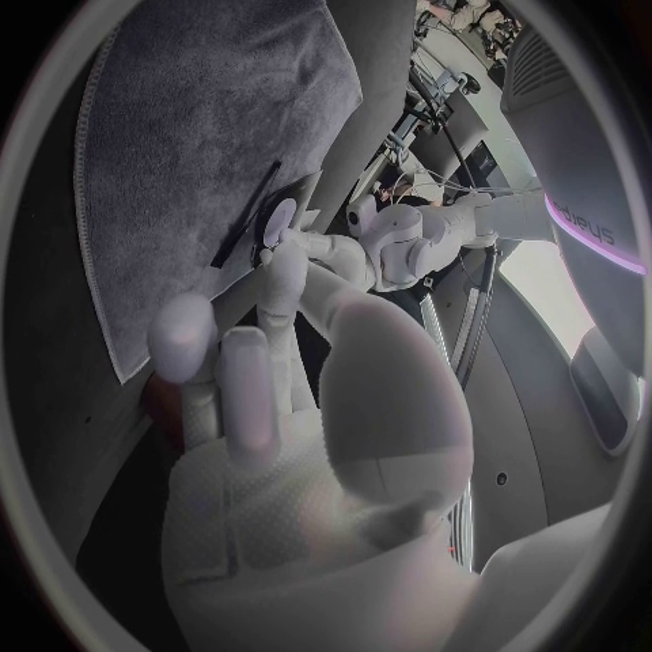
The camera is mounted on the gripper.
Depth to point <216, 253>, please. Measure in cm. Just the number. Answer: 18.3
Tell me how far into the scene point <361, 162> sits, measured from the camera. Measure in cm. Just the number. Answer: 49.3
Which is the closer of the two, point <446, 334> or point <394, 158>? Answer: point <394, 158>
Point <303, 337> — depth? Measure in cm. Just the number. Answer: 97.0
